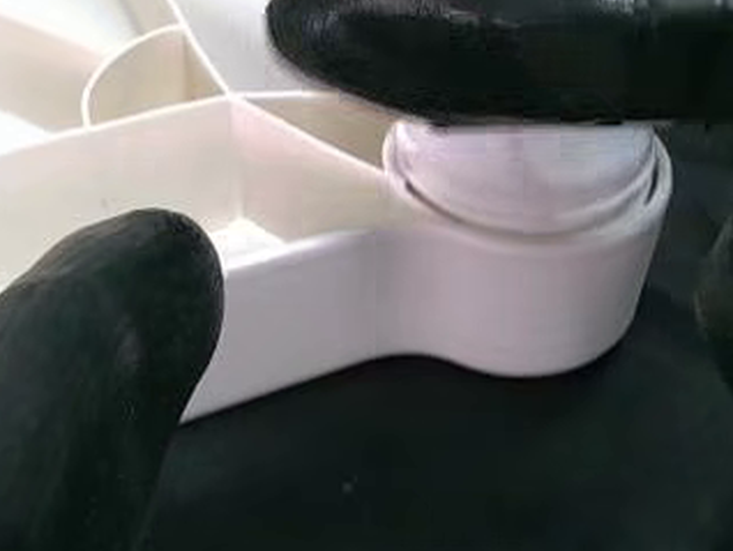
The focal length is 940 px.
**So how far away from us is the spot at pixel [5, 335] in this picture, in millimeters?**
70 mm from the camera.

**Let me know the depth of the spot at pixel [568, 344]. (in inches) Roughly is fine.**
I'd estimate 7 in.

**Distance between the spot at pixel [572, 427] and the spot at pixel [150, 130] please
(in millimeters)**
I'd say 98 mm.

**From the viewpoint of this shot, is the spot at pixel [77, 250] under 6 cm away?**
no

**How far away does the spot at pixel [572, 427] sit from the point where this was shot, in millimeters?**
Its depth is about 179 mm.

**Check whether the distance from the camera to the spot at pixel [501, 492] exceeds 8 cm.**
yes

